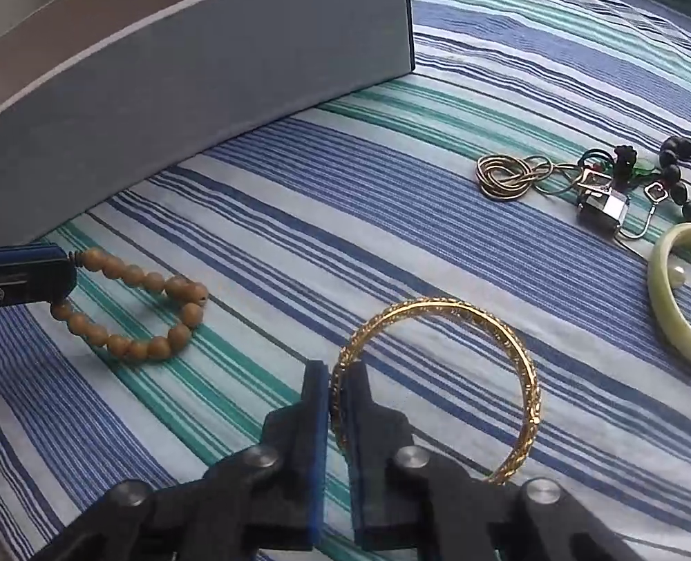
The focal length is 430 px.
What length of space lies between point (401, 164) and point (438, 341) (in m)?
0.105

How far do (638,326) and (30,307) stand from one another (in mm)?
341

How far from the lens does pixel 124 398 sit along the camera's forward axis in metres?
0.181

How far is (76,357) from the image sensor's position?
0.641 ft

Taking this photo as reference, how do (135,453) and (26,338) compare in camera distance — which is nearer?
(135,453)

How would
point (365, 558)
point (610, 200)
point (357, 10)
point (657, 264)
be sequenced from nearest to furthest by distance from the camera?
point (365, 558) → point (657, 264) → point (610, 200) → point (357, 10)

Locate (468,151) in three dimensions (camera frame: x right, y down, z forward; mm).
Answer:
(71, -73, 228)

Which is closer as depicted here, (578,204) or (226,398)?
(226,398)

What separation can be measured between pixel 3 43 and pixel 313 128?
1.435ft

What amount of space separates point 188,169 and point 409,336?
0.175 metres

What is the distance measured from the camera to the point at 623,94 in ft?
0.785

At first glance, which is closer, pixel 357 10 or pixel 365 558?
pixel 365 558

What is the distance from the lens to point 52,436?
17.4 cm

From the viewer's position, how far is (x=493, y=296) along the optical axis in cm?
18.2

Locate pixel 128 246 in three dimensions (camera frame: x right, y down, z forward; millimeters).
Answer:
(-129, -19, 229)

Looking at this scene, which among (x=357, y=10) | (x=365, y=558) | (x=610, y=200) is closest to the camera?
(x=365, y=558)

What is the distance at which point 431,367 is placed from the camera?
0.562 feet

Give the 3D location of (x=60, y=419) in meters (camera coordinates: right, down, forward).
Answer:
(-0.148, 0.075, 0.178)

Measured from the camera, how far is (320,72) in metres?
0.248

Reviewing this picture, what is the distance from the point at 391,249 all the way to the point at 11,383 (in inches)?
9.24

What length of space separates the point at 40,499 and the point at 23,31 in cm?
49.7

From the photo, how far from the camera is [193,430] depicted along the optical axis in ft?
0.558

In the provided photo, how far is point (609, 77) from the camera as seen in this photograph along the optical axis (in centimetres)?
25.1
